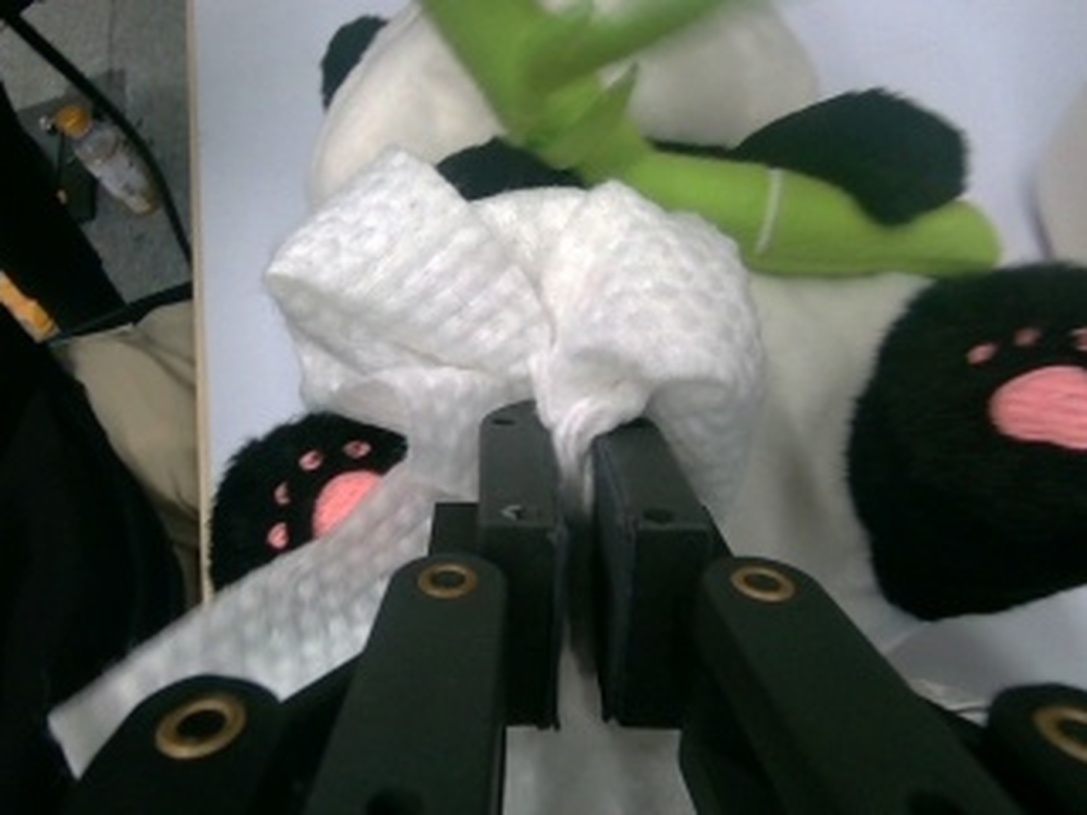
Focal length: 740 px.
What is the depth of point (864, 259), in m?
0.13
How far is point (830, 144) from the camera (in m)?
0.14
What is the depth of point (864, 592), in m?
0.11
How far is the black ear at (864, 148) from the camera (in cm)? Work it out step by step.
Physical span ≈ 3.4 cm
Opposite edges: (791, 116), (962, 191)
Span in the image = √((962 − 791)² + (191 − 116)²) = 187 px
Distance = focal length × physical span / span in the image = 740 × 3.4 / 187 = 13.5 cm
